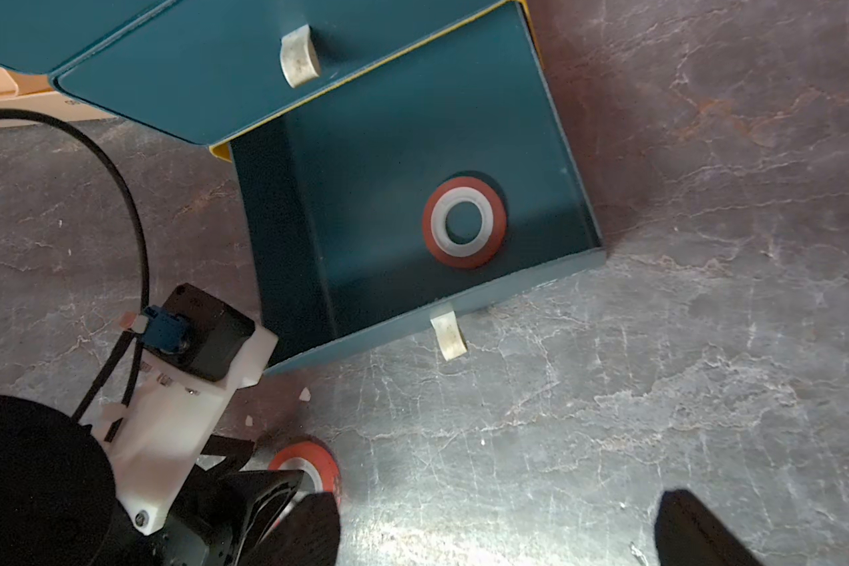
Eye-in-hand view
The true width of the smaller roll at pixel x=460, y=190 is 5.3 cm.
The distance from the smaller roll at pixel x=460, y=190 to the bottom drawer at pixel x=340, y=170 is 9.3 cm.
The camera is separated from the smaller roll at pixel x=460, y=190 by 27.8 cm.
